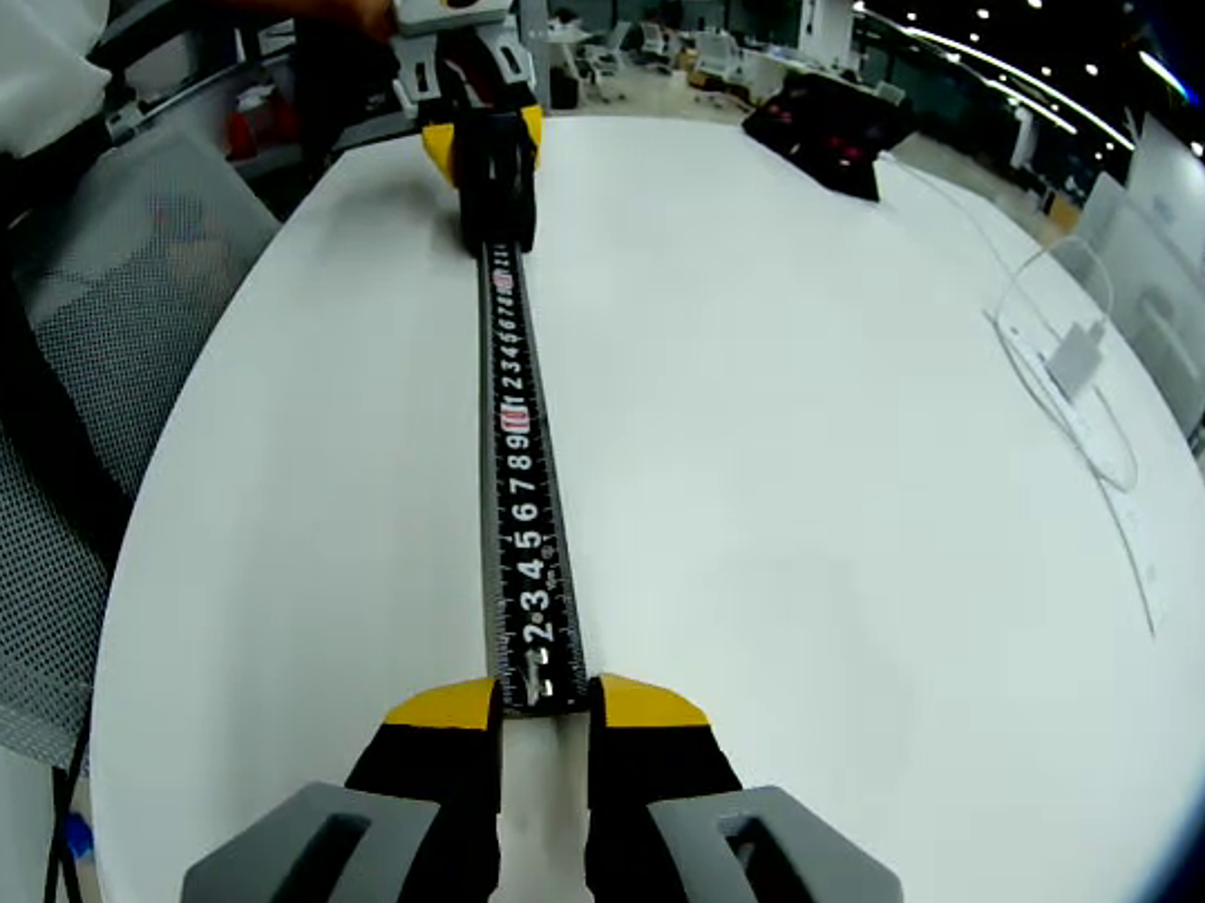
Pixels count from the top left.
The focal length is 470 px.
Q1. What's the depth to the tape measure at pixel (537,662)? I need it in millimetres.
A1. about 118 millimetres

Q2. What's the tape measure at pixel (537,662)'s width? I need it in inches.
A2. about 1.0 inches

